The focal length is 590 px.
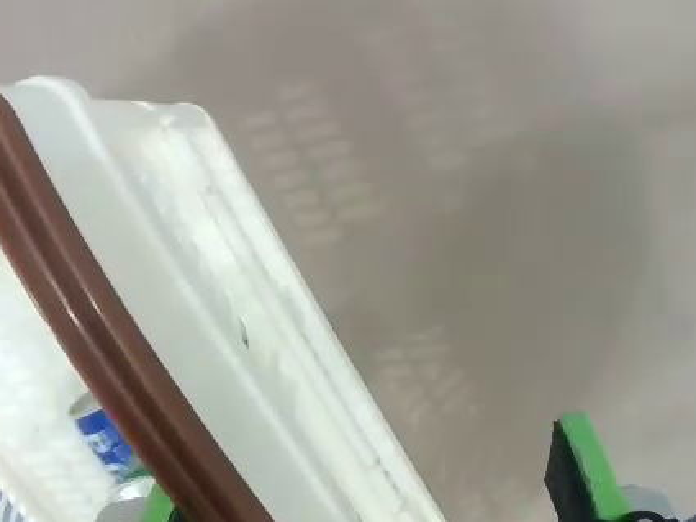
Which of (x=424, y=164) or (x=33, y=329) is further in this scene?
(x=33, y=329)

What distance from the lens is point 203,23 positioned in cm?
27.5

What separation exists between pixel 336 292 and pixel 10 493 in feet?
0.850

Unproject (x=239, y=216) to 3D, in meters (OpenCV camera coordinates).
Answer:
(-0.051, -0.021, 0.278)

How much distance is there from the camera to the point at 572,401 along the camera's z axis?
0.313 meters

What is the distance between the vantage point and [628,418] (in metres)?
0.313

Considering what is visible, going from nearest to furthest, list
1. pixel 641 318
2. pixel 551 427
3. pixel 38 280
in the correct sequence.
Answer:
pixel 38 280 → pixel 641 318 → pixel 551 427

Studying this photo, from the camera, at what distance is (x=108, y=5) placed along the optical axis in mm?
276

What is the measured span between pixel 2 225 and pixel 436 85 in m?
0.209

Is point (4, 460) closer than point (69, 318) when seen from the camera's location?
No

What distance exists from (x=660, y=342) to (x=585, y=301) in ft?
0.179

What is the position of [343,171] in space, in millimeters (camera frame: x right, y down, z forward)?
(-2, -44, 290)

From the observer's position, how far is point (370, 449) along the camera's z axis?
30.4cm

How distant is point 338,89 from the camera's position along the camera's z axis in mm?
278

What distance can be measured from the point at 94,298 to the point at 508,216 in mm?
214

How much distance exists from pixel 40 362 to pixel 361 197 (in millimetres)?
231

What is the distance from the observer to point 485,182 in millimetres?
284

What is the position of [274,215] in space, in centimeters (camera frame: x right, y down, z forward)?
(-3.8, -2.3, 30.1)

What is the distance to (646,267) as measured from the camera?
28.6 cm

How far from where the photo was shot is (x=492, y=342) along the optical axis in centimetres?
30.9

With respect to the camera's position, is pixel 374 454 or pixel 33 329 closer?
pixel 374 454

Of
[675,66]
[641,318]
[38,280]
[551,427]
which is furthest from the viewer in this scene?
[551,427]

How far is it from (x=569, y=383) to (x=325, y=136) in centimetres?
18.8
